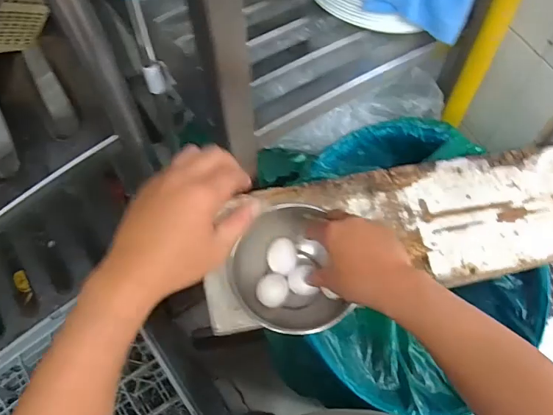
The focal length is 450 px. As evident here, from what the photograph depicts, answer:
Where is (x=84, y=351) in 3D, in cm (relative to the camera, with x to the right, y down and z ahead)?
(-15.1, 11.1, 32.0)

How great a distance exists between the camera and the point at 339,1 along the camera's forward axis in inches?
24.74

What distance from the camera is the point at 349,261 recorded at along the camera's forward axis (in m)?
0.470

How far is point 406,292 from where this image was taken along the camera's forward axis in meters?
0.428

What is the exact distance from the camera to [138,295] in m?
0.345

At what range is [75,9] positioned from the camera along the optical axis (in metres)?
0.373

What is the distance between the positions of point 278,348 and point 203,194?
17.90 inches

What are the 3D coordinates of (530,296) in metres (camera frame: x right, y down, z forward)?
(0.428, 0.130, 0.659)

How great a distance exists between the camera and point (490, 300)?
696 mm

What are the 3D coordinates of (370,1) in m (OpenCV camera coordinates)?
(0.141, -0.301, 0.601)

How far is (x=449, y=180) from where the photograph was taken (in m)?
0.697

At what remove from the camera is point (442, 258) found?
25.22 inches

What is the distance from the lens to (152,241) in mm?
352
